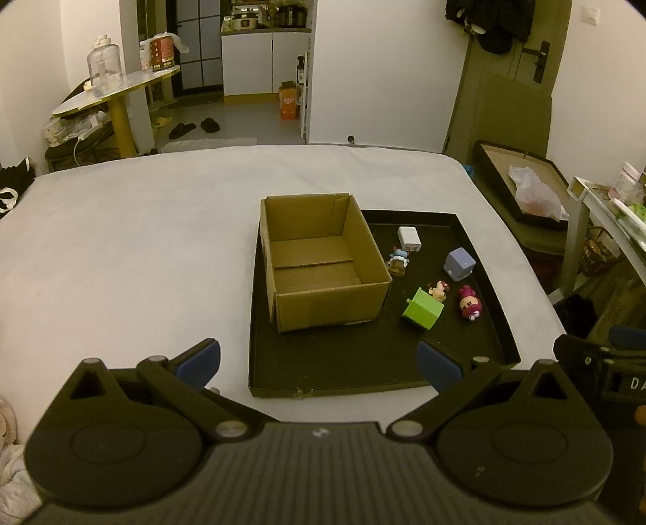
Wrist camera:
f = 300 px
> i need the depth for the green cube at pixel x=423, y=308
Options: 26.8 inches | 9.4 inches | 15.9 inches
15.9 inches
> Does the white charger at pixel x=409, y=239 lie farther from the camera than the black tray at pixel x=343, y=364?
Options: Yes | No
Yes
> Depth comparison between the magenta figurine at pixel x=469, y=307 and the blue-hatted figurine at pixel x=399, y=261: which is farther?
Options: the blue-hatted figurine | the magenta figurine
the blue-hatted figurine
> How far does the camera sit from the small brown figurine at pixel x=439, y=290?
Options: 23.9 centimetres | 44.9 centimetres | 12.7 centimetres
44.9 centimetres
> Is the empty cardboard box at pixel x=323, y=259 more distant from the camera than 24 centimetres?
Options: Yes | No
Yes
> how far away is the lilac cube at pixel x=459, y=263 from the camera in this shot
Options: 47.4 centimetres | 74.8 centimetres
47.4 centimetres
